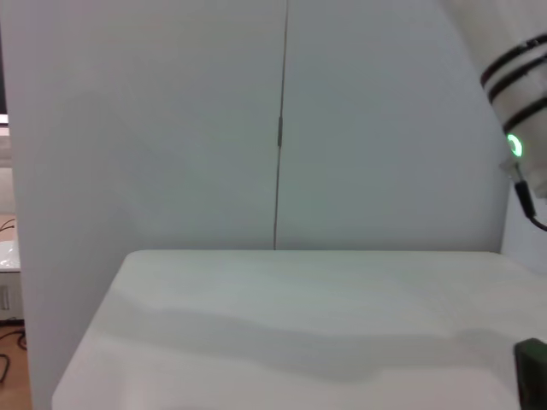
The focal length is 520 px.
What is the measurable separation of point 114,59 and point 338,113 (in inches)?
12.13

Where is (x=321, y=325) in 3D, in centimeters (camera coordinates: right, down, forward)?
(4.5, 12.5, 54.5)

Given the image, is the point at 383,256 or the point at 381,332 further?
the point at 383,256

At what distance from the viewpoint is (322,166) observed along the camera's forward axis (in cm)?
74.8

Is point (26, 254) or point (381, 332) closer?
point (381, 332)

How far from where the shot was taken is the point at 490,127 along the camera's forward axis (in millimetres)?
769

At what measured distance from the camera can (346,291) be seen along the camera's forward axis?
63.8 cm

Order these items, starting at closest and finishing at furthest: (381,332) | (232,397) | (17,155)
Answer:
(232,397)
(381,332)
(17,155)

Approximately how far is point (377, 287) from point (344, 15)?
361 millimetres

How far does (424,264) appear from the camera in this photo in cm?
75.6

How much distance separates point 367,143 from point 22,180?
1.560 feet

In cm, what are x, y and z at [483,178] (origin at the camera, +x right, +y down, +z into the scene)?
(30.9, -4.2, 78.9)

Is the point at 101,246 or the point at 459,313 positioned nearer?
the point at 459,313

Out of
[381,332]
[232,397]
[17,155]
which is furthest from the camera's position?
[17,155]

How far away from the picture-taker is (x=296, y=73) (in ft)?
2.317

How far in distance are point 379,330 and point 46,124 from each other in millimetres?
493

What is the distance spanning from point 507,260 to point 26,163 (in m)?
0.703

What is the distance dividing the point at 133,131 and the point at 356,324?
0.388 metres

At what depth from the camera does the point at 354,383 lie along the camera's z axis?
445 mm

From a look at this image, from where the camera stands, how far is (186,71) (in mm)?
687

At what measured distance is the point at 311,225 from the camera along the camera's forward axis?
77.1cm

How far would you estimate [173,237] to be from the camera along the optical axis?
0.745m

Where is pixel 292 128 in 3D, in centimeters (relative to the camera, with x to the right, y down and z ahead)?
(1.9, -11.0, 72.7)
